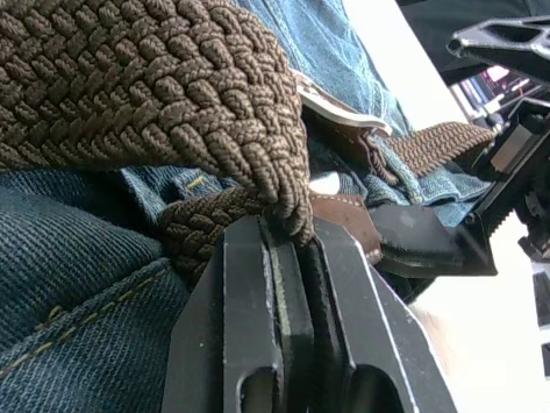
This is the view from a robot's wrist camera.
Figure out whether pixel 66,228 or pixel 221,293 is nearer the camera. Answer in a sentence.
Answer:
Between pixel 221,293 and pixel 66,228, the one more in the foreground is pixel 221,293.
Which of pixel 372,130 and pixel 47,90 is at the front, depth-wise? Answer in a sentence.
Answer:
Of pixel 372,130 and pixel 47,90, the camera is closer to pixel 47,90.
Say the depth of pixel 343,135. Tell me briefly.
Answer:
The image puts pixel 343,135 at a depth of 0.205 m.
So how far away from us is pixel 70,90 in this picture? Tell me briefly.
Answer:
Pixel 70,90 is at a depth of 0.082 m.
